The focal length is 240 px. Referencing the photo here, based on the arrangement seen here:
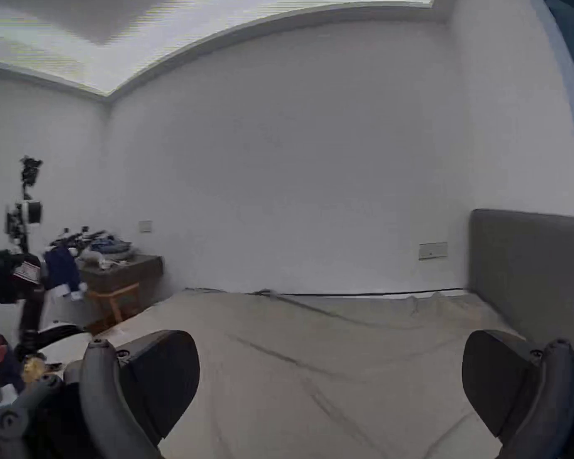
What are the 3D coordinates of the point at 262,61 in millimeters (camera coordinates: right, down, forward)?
(-225, -1198, 1429)

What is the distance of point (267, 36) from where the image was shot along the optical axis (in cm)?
139.7

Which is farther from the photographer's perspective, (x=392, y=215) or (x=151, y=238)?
(x=151, y=238)

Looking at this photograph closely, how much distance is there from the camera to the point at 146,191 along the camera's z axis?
183.9 centimetres

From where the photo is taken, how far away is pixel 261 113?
1.466 meters

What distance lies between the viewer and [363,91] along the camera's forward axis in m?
1.250

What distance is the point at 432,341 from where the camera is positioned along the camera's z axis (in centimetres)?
74.4

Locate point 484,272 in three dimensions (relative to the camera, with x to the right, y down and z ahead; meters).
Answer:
(1.036, 0.245, 0.944)

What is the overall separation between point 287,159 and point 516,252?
134.2 centimetres

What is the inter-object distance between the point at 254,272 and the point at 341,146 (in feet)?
3.262

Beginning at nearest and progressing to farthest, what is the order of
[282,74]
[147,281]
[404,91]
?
[404,91] → [282,74] → [147,281]

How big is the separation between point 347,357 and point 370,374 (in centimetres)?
13.2

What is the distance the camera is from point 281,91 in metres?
1.410

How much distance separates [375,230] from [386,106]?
2.534 feet

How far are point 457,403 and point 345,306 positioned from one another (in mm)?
831

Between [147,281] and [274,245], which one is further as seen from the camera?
[147,281]

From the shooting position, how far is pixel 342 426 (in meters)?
0.470

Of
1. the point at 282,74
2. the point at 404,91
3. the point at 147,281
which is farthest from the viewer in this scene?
the point at 147,281

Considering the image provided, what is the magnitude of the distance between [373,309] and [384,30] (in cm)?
181.9

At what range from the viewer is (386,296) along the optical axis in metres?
1.305

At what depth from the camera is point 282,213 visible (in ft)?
4.883

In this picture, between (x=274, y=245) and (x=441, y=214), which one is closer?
(x=441, y=214)

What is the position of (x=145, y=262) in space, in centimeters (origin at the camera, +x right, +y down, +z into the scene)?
(-112.1, 25.5, 166.9)
